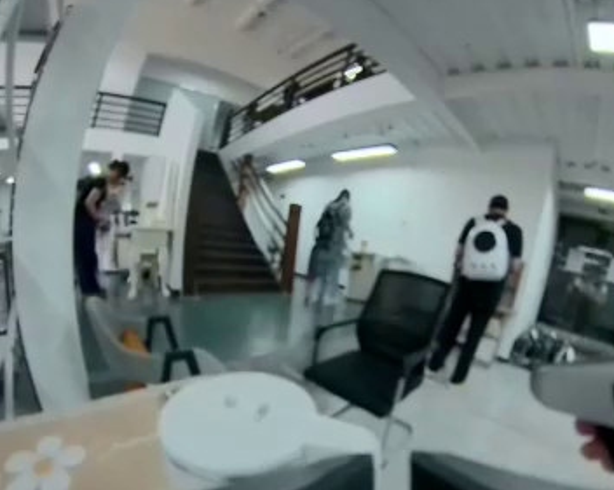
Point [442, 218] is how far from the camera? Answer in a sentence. The z-distance from the camera to point [442, 218] is 320.1 centimeters.
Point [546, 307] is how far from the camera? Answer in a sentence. The z-distance from the camera to point [546, 307] is 358.1 centimeters.
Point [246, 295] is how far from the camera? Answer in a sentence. The z-distance from the camera to point [246, 295] is 340.2 centimeters.
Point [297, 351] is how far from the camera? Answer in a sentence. The z-distance from the camera to point [297, 351] is 198.9 centimeters.
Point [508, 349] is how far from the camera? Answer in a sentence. The z-distance from the camera to point [508, 349] is 236.1 centimeters.
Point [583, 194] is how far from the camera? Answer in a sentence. The z-distance from the camera to point [583, 194] is 272.6 centimeters.
